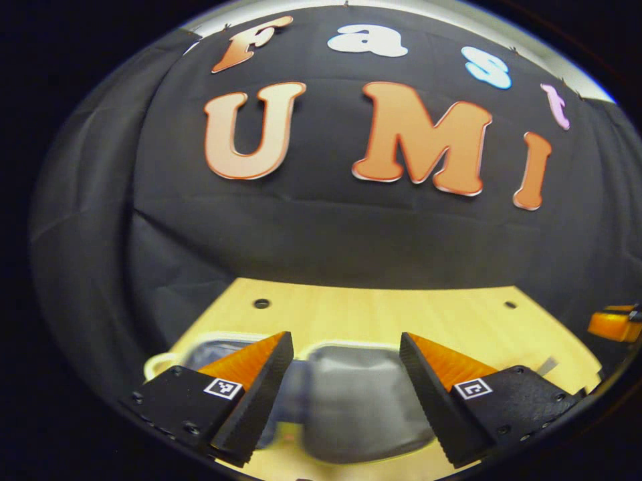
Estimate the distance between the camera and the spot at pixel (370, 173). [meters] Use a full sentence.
The camera sees the spot at pixel (370, 173) at a depth of 0.510 meters.
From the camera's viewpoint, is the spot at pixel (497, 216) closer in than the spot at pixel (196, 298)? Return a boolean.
true
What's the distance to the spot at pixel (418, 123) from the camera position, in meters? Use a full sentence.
The distance between the lens and the spot at pixel (418, 123) is 0.433 meters.
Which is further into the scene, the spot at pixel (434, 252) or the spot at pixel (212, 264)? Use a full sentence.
Depth comparison of the spot at pixel (434, 252) and the spot at pixel (212, 264): the farther is the spot at pixel (212, 264).
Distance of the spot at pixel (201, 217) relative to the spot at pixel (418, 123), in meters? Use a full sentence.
The spot at pixel (418, 123) and the spot at pixel (201, 217) sit about 0.711 meters from each other.
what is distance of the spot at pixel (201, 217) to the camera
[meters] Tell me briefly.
The spot at pixel (201, 217) sits 0.624 meters from the camera.
